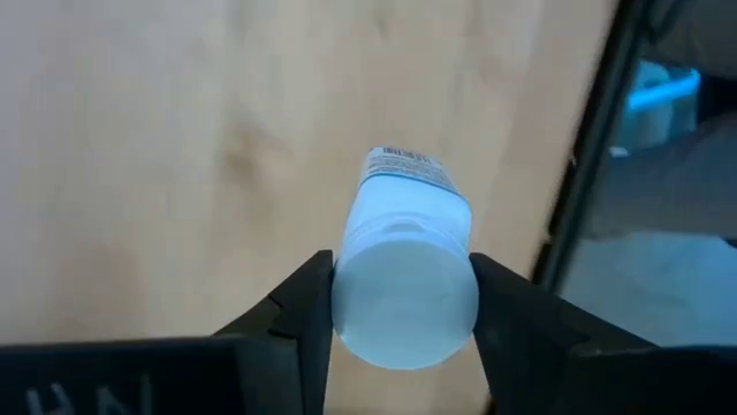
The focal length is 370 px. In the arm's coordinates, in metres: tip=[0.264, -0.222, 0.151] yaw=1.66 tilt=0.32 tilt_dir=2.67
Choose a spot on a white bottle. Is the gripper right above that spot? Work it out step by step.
White bottle: at (405, 287)
Where the gripper would land: (406, 275)
Error right in the picture ≈ -0.006 m
Error up in the picture ≈ 0.003 m
Picture right, in the arm's axes = (cos(yaw), sin(yaw)) = (cos(1.66), sin(1.66)) = (-0.089, 0.996)
Picture up, in the arm's axes = (-sin(yaw), cos(yaw)) = (-0.996, -0.089)
Move = error right × picture right + error up × picture up = -0.006 × (-0.089, 0.996) + 0.003 × (-0.996, -0.089) = (-0.002, -0.006) m
Goal = tip + move = (0.264, -0.222) + (-0.002, -0.006) = (0.262, -0.228) m
Distance to move = √((-0.002)² + (-0.006)²) = 0.006 m
Lined up (within 0.02 m)? 0.006 < 0.02, so yes
